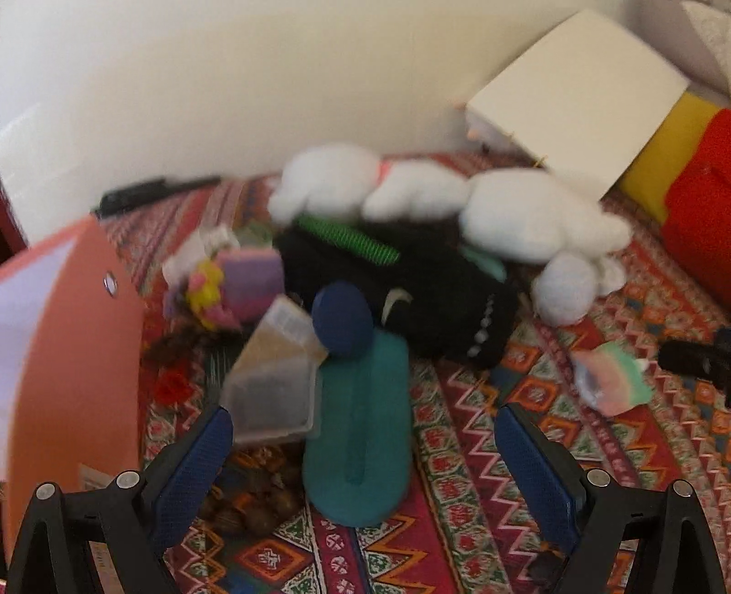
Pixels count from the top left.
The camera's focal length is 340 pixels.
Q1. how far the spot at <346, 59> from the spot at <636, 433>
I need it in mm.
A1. About 674 mm.

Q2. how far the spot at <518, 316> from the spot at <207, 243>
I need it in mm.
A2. About 311 mm.

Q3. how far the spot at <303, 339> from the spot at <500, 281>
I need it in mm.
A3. About 162 mm.

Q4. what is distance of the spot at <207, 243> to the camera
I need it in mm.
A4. About 314 mm.

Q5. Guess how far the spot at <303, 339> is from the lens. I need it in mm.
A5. About 225 mm.

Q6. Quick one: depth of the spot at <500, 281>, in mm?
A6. About 262 mm.

